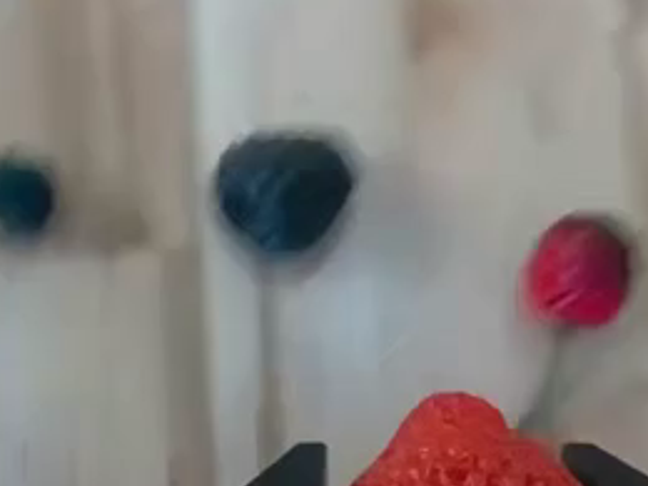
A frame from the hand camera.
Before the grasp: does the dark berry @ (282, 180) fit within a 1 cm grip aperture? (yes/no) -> no
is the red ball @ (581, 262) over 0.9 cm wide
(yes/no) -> yes
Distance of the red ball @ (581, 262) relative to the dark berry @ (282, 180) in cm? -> 5.5
